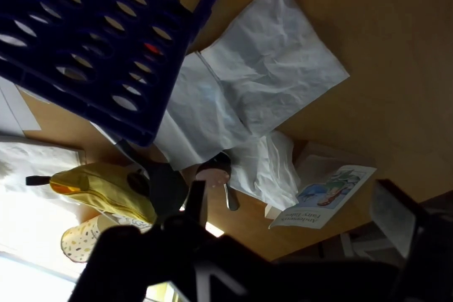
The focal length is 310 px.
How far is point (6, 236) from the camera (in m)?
0.710
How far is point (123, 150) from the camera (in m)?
0.497
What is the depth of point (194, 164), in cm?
56.2
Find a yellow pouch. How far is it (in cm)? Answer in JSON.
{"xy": [93, 183], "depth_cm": 52.7}
